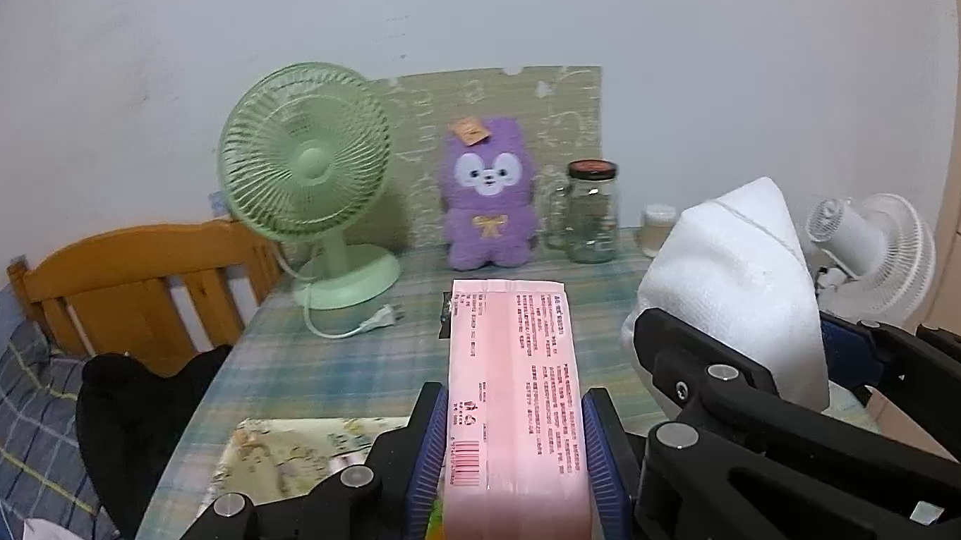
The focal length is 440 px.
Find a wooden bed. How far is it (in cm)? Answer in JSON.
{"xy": [146, 283], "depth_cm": 65.1}
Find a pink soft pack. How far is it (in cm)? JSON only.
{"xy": [516, 397], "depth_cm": 12.0}
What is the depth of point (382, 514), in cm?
6.9
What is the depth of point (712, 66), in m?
0.612
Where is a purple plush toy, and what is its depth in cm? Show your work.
Location: (487, 200)
Opposite edges: (444, 196), (531, 190)
Span in pixels = sqrt((531 - 444)**2 + (196 - 190)**2) = 87 px
Actual span ~ 12.7 cm
Distance from the camera = focal length * actual span / span in pixels = 440 * 12.7 / 87 = 64.2 cm
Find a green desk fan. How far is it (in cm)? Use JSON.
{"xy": [308, 185], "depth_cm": 43.8}
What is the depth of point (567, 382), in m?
0.124
